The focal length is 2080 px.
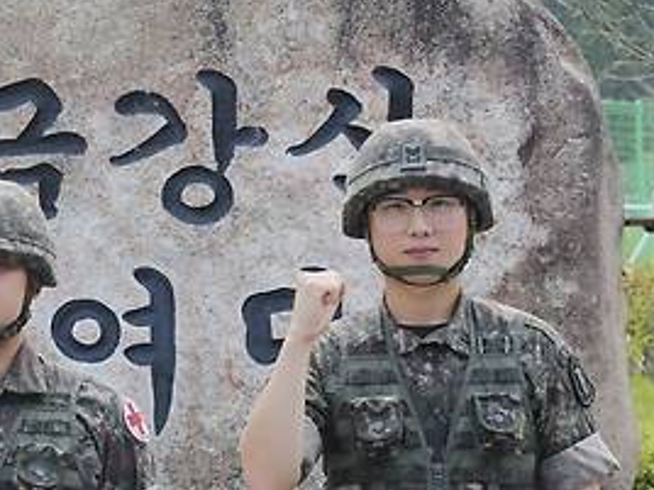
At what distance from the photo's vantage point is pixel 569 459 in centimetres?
332

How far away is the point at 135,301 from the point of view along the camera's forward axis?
18.0ft

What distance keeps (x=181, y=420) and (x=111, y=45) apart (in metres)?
1.02

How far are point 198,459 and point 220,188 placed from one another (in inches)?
28.9

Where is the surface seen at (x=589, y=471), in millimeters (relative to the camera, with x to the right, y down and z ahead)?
(414, 359, 3318)

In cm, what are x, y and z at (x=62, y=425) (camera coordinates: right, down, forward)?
(-40, 27, 313)

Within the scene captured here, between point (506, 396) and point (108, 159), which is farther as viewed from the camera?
point (108, 159)

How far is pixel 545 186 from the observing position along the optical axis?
18.7 ft

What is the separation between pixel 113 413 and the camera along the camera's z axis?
3.22 m

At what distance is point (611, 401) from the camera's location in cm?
566

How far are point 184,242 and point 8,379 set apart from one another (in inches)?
94.0

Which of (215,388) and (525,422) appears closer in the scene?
(525,422)

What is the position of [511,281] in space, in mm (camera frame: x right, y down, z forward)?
(493, 98, 5620)

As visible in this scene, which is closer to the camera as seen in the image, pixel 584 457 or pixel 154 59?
pixel 584 457

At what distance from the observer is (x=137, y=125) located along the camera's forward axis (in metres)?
5.56

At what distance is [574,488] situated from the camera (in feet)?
10.9

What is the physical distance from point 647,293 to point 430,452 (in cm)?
745

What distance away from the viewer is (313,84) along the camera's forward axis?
18.5 feet

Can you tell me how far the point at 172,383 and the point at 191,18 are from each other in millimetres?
986

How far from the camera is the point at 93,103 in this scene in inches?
218

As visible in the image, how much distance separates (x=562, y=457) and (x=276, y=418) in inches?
21.1
